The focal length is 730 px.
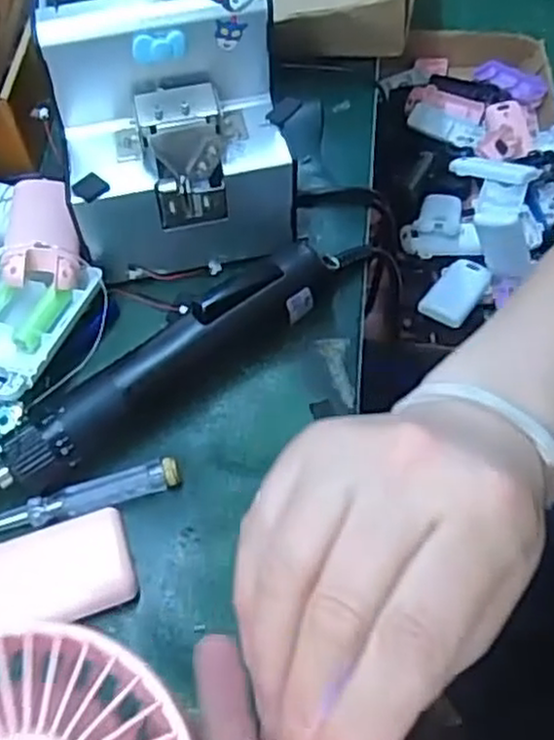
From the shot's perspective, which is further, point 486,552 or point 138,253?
point 138,253

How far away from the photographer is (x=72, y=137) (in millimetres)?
394

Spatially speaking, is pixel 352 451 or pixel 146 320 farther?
pixel 146 320

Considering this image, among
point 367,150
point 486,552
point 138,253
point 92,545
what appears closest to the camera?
point 486,552

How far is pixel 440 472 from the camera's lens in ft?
0.69

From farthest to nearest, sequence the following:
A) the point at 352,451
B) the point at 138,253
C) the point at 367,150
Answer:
the point at 367,150, the point at 138,253, the point at 352,451

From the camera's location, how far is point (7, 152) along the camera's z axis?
0.46 meters

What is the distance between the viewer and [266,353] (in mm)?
410

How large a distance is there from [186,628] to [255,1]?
1.011 ft

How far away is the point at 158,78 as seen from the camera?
0.38m

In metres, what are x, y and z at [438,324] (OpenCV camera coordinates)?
(0.159, -0.049, 0.742)

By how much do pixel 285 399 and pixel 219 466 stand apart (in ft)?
0.17

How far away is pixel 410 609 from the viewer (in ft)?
0.63

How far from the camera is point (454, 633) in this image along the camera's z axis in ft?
0.62

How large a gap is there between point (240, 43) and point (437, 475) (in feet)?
0.88

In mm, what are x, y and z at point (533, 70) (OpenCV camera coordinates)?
(348, -410, 977)

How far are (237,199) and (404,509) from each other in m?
0.24

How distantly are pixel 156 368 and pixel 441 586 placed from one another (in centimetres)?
21.2

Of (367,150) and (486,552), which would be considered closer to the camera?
(486,552)

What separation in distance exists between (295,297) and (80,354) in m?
0.13

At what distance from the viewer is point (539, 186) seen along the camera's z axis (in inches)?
33.25

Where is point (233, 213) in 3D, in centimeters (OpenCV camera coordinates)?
(-2.5, -9.0, 40.7)

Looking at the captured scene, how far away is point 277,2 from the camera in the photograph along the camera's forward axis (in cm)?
104.9
